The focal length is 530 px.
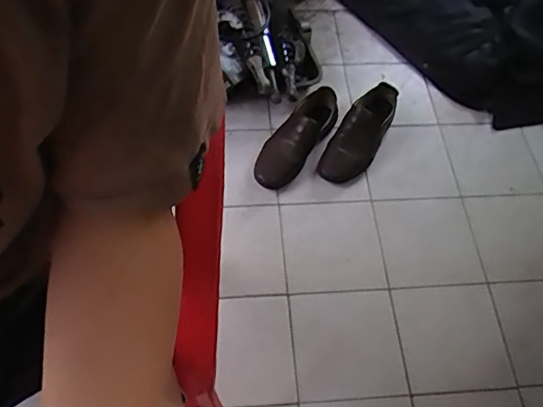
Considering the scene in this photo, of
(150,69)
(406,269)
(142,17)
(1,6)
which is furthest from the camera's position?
(406,269)

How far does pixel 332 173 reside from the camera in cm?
115.0

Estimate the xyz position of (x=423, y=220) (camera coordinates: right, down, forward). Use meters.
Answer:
(0.329, 0.036, 1.152)

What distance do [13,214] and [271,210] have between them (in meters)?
0.807

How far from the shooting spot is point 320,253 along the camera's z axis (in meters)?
1.063

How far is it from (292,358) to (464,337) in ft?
1.111

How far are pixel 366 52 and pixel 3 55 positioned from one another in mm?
1304

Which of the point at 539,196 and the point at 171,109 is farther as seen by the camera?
the point at 539,196

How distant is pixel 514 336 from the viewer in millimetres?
1002

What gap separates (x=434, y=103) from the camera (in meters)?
1.285

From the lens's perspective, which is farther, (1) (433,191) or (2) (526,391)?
(1) (433,191)

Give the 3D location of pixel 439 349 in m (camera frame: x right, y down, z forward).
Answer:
(0.323, 0.281, 1.024)

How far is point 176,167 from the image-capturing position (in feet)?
1.082

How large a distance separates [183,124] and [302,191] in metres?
0.818

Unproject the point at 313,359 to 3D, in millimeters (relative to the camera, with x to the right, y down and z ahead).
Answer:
(76, 281, 964)

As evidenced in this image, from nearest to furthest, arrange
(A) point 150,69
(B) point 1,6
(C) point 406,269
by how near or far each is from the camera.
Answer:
(B) point 1,6 → (A) point 150,69 → (C) point 406,269

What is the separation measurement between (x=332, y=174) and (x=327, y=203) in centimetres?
7.4

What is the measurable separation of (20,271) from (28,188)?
0.114m

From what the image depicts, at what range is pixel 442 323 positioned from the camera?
1.041m

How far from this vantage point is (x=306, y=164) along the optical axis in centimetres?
115.3

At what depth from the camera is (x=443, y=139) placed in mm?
1253

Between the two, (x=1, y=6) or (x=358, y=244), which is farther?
(x=358, y=244)

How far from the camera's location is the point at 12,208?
0.317m
